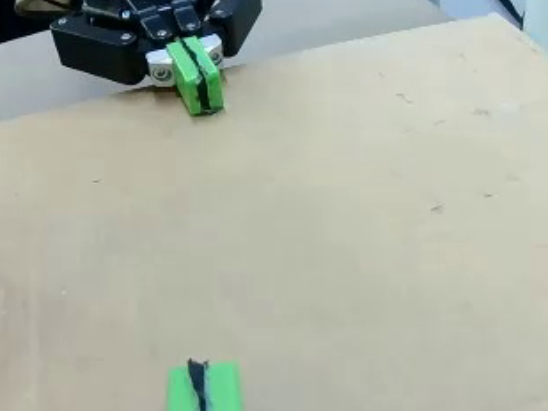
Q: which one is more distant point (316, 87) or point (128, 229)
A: point (316, 87)
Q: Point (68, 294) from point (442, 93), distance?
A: ~192mm
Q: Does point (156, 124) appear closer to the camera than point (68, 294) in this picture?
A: no
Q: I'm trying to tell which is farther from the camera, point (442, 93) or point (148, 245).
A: point (442, 93)
